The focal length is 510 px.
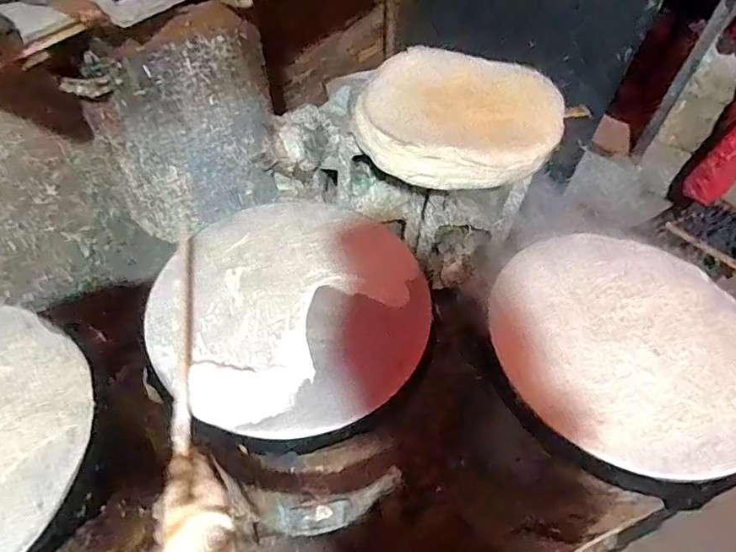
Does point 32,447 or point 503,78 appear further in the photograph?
point 503,78

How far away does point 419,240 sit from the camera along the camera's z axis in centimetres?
119.6

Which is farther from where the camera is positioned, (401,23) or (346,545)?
(401,23)

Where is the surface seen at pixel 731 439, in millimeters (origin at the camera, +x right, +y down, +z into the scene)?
(427, 192, 603)

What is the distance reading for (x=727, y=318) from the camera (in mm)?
723

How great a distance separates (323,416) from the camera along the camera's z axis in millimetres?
594

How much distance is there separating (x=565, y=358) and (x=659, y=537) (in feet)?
3.239

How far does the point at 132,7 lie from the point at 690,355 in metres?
0.928

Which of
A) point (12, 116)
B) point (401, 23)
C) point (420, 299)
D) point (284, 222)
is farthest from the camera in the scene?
point (401, 23)

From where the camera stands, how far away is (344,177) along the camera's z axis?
1085 millimetres

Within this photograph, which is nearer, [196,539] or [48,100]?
[196,539]

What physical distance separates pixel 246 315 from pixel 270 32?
1445 mm

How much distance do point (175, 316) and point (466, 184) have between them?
1.777ft

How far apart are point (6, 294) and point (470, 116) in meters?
1.116

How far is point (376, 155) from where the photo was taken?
3.124 ft

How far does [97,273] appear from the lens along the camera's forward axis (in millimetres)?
1366

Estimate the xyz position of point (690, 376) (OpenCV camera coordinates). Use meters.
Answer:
(0.413, 0.129, 0.657)

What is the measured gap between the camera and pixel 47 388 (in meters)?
0.588

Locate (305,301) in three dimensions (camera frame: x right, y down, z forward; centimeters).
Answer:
(-8.4, 3.5, 68.6)

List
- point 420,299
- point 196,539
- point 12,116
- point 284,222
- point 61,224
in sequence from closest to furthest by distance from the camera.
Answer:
point 196,539 < point 420,299 < point 284,222 < point 12,116 < point 61,224

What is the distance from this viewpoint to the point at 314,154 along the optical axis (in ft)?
3.625

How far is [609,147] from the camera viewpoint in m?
1.889

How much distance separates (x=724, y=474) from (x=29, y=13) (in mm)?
1154
